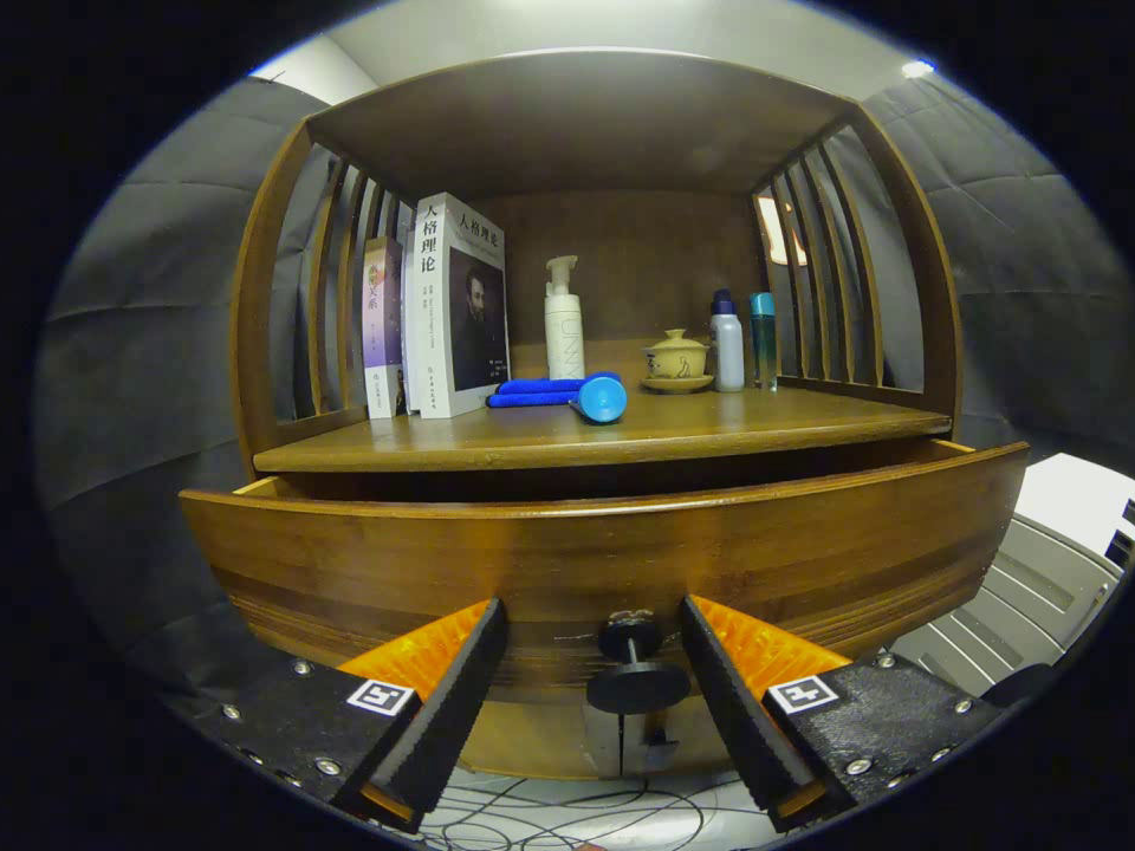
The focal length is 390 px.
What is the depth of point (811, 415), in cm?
25.7
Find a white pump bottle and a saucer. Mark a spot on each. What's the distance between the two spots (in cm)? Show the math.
White pump bottle: pixel (560, 305), depth ≈ 42.4 cm
Saucer: pixel (670, 385), depth ≈ 42.8 cm
Offset across the image ≈ 16.6 cm
Depth offset = 42.8 - 42.4 = 0.4 cm
Straight-line distance = sqrt(offset across the image^2 + depth offset^2) = sqrt(16.6^2 + 0.4^2) = 16.6 cm
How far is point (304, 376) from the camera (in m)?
0.713
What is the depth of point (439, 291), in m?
0.321
